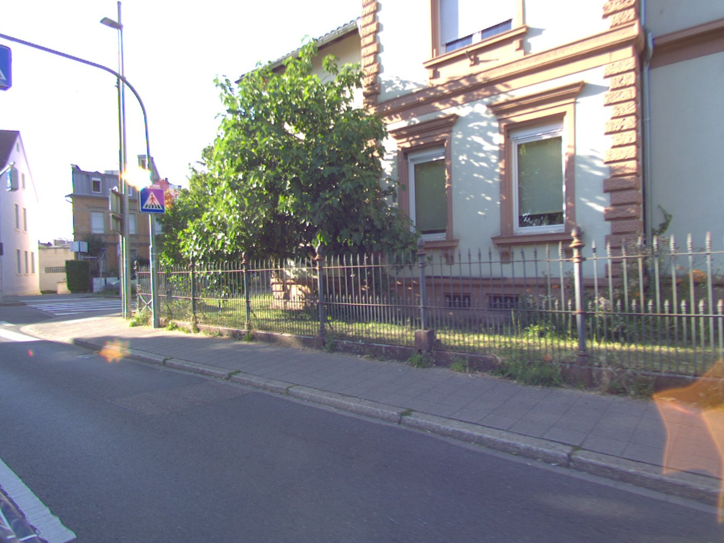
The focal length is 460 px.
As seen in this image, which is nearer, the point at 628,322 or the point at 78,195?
the point at 628,322

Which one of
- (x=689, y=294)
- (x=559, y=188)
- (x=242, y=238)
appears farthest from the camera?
(x=242, y=238)

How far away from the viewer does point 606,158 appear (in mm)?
7695

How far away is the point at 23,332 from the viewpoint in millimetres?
13128

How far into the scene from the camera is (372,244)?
8.58 m

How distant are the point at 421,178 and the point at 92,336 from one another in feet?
28.9

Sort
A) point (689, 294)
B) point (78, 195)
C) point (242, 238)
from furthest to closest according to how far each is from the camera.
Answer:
point (78, 195), point (242, 238), point (689, 294)

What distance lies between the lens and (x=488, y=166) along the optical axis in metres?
9.09

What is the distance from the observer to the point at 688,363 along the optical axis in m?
5.06

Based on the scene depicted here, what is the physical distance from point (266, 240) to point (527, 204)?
17.3ft

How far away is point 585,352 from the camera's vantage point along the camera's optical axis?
5737mm

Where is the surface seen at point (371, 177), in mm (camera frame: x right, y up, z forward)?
(157, 1577, 7850)

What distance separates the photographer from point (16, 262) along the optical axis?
1434 inches

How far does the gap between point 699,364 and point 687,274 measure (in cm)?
319

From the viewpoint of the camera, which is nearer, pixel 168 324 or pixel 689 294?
pixel 689 294

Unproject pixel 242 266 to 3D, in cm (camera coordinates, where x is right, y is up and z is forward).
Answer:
(-286, 13, 1085)

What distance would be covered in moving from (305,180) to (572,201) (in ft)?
15.9

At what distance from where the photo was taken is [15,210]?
36812 mm

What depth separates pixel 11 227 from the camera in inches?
1379

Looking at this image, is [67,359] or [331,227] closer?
[331,227]

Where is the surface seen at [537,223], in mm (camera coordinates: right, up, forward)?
(3382, 898, 8889)

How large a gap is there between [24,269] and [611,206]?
45.6 m

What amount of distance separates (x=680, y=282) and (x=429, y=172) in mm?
5286
